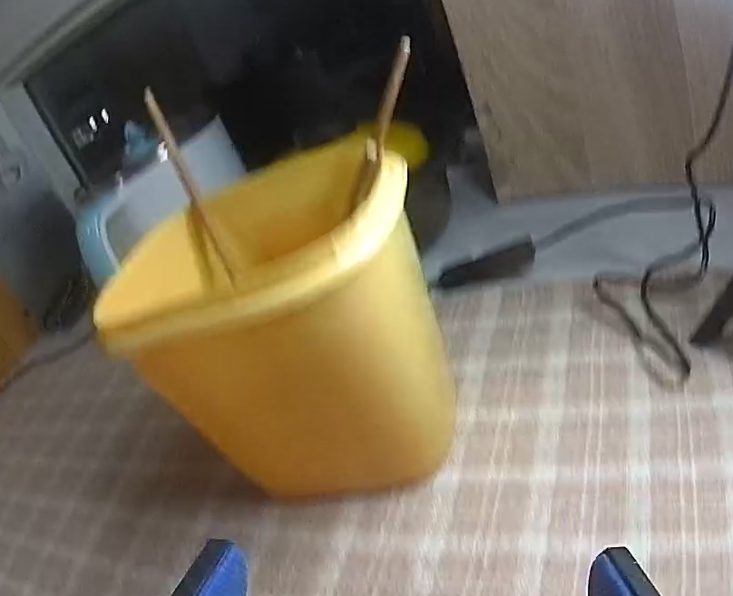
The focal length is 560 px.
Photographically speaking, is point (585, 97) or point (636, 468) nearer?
point (636, 468)

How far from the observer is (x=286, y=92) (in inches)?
24.13

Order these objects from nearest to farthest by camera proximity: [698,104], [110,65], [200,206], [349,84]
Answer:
1. [200,206]
2. [698,104]
3. [349,84]
4. [110,65]

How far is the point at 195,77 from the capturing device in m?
0.626

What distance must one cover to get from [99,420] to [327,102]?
0.409 metres

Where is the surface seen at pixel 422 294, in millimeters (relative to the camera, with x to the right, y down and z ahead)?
(25, -2, 256)

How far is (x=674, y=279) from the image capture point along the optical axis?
0.319 m

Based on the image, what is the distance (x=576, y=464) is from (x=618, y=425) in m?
0.031

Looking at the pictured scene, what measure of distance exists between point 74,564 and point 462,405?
0.284 m

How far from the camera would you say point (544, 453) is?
25.7 cm

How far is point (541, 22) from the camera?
380 mm

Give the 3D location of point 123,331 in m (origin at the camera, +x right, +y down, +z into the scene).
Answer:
(-0.099, 0.011, 0.213)

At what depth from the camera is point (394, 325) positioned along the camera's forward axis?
0.222 m

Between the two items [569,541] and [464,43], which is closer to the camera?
[569,541]

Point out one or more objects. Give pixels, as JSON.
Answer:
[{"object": "cable", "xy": [638, 299]}]

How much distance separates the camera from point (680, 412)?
9.55 inches

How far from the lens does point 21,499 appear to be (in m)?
0.402

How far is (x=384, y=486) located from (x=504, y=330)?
0.420 ft
